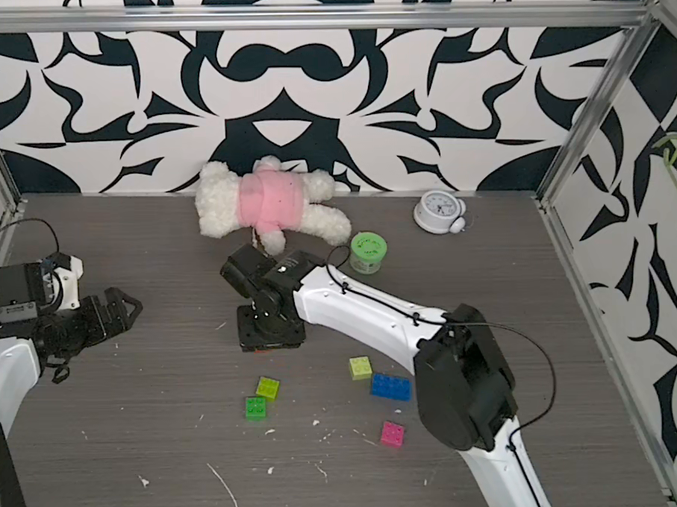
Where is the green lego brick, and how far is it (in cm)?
(256, 405), 90.9 cm
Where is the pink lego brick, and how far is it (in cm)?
(394, 434), 88.0 cm
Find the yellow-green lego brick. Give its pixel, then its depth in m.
(360, 367), 0.956 m
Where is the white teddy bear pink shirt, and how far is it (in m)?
(270, 200), 1.099 m
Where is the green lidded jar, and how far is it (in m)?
(369, 250), 1.077 m
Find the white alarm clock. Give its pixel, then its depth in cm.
(439, 210), 116.3 cm
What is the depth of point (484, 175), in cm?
124.7
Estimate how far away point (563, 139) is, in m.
1.163
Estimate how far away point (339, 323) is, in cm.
65.7
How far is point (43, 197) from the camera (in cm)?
124.5
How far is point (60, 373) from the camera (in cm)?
77.0
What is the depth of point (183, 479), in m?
0.857
